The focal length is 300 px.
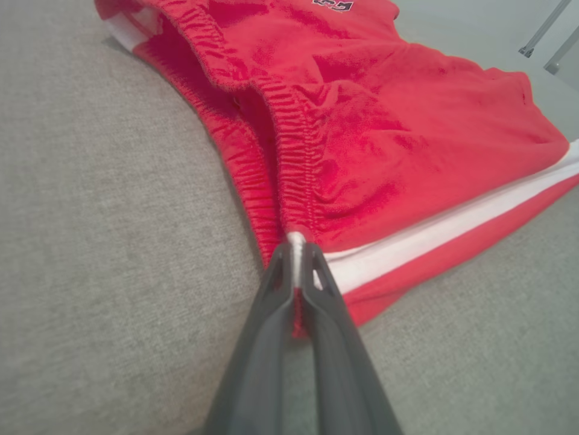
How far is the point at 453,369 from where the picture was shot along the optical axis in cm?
11.2

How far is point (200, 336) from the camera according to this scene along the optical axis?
92 mm

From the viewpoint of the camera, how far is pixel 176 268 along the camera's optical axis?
0.10 metres

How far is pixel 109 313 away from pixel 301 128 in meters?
0.10

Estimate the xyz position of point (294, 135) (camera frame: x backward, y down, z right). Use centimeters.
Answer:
(-12.3, -3.3, 0.2)

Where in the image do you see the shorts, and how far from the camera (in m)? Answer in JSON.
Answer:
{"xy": [376, 139], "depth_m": 0.154}

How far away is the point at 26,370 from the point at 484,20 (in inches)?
48.85

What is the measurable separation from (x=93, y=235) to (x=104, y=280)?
0.02 m

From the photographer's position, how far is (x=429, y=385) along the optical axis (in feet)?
0.35

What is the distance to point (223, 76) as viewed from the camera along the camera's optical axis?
0.13m

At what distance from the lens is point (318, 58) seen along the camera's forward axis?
0.565 ft

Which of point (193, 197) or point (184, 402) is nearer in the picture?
point (184, 402)

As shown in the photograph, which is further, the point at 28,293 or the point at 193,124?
the point at 193,124

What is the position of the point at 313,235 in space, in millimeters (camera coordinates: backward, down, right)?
(-114, 7, 9)

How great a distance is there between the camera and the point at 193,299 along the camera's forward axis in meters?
0.10

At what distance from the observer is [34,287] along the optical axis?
8.7 centimetres

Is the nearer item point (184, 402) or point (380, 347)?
point (184, 402)

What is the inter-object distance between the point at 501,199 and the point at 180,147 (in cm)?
17.9
